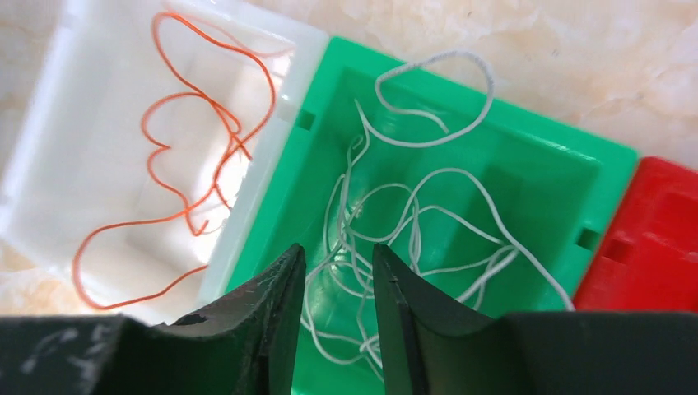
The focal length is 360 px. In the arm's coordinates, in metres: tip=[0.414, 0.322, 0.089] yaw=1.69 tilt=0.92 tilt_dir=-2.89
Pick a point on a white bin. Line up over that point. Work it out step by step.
White bin: at (78, 185)
Going straight down, the gripper lands at: (359, 239)
Error right in the picture ~ -0.147 m
Error up in the picture ~ 0.029 m
Picture right, in the arm's axes = (cos(yaw), sin(yaw)) = (cos(1.69), sin(1.69)) = (-0.119, 0.993)
Picture up, in the arm's axes = (-sin(yaw), cos(yaw)) = (-0.993, -0.119)
Move = error right * picture right + error up * picture up = -0.147 * (-0.119, 0.993) + 0.029 * (-0.993, -0.119) = (-0.011, -0.149) m
Target = tip + move = (0.414, 0.322) + (-0.011, -0.149) = (0.403, 0.173) m
Distance to move = sqrt((-0.011)**2 + (-0.149)**2) = 0.149 m
Already lined up (within 0.02 m)? 0.149 >= 0.02, so no
